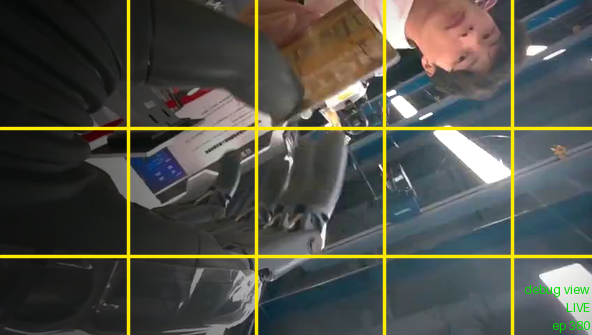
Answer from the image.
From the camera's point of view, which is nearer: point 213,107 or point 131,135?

Point 131,135.

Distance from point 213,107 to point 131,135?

5.54 metres.

